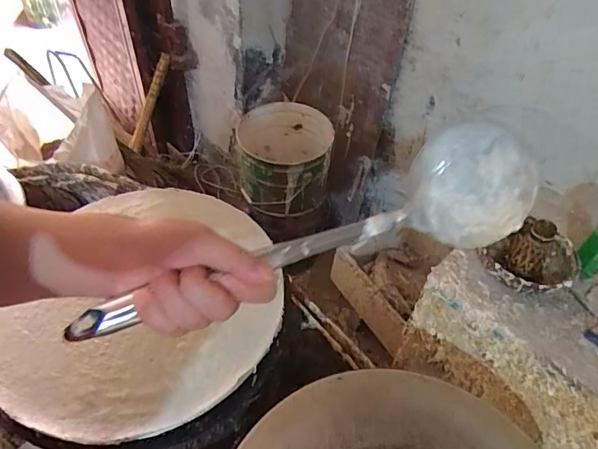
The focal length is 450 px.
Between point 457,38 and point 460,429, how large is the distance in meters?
1.007

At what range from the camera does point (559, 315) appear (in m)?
0.646

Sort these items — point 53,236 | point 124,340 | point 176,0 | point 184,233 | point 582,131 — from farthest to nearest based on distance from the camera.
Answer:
point 176,0 → point 582,131 → point 124,340 → point 53,236 → point 184,233

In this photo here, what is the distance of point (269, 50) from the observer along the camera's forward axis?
5.111ft

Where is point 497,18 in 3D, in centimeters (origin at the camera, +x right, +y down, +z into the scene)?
(46.7, -48.4, 105.0)

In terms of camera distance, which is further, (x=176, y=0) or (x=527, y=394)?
(x=176, y=0)

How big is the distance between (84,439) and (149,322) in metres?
0.297

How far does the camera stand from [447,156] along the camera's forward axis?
1.178 ft

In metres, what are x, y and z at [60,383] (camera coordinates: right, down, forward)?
(-0.275, 0.184, 0.526)

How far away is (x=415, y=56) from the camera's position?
50.00 inches

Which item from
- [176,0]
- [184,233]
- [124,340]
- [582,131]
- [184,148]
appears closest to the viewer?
[184,233]

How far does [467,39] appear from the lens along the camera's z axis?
45.49 inches

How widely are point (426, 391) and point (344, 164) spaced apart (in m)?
1.213

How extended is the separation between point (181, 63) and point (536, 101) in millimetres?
1229

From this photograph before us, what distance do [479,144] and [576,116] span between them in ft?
2.914

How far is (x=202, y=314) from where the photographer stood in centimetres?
28.9

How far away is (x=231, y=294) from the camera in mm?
295

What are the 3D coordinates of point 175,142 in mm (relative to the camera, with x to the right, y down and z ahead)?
(-559, -373, 2048)

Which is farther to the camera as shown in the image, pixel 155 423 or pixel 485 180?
pixel 155 423

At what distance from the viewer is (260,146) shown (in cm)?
166.7

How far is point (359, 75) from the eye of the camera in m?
1.356

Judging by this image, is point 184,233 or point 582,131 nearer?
point 184,233

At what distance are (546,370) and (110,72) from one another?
6.719ft
